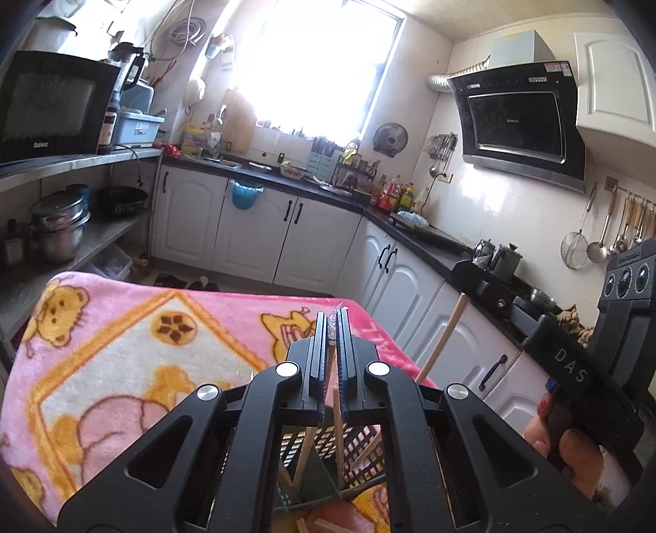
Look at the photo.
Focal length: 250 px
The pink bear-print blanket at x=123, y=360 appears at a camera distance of 26.9 cm.
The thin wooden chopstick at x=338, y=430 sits 19.2 cm from the camera.
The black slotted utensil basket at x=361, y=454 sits 20.2 cm from the camera.
